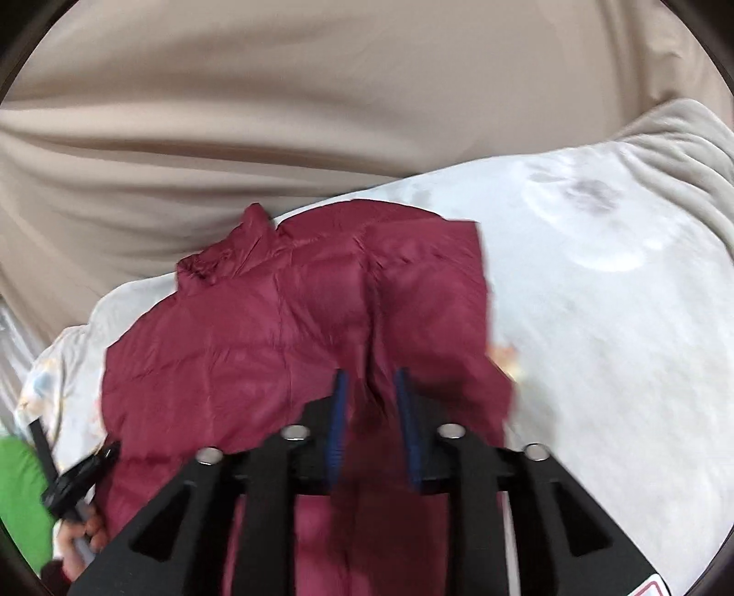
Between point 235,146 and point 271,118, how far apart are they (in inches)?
1.92

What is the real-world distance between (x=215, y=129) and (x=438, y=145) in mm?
225

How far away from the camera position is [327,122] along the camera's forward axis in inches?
8.76

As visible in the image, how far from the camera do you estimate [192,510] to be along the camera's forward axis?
0.144ft

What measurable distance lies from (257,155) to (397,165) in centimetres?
14.5

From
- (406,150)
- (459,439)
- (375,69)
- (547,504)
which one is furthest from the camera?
(406,150)

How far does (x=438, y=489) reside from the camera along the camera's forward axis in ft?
0.212

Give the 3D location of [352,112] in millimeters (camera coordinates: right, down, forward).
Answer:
(-16, -185, 216)

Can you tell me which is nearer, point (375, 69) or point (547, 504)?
point (547, 504)

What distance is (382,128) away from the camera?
233 millimetres

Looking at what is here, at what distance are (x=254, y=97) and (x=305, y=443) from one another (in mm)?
274

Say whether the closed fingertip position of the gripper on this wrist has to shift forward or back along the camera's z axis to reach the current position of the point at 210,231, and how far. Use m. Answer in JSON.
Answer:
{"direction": "forward", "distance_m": 0.198}

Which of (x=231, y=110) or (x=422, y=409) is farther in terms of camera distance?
(x=231, y=110)

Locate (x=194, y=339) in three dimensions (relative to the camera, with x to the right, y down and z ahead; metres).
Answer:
(-0.147, 0.024, 0.205)

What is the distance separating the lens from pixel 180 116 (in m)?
0.182

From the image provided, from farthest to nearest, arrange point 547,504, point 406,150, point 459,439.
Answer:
point 406,150, point 459,439, point 547,504

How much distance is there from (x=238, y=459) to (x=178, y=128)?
30.2 cm

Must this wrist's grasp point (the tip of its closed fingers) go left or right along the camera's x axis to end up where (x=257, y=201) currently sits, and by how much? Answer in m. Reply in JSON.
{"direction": "left", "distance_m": 0.133}

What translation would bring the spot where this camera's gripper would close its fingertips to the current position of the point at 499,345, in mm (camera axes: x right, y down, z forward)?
(71, -17, 16)

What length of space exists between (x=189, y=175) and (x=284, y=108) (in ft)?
0.444

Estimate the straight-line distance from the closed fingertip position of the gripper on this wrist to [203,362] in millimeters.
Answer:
148

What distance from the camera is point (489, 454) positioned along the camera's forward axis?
6.5 centimetres

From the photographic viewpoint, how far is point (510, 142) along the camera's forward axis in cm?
23.2

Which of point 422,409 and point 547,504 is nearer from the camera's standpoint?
point 547,504

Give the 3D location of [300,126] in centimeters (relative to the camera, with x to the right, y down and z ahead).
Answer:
(-6.5, -17.5, 22.2)

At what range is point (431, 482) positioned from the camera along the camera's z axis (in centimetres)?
6.3

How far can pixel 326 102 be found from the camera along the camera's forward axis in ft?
0.671
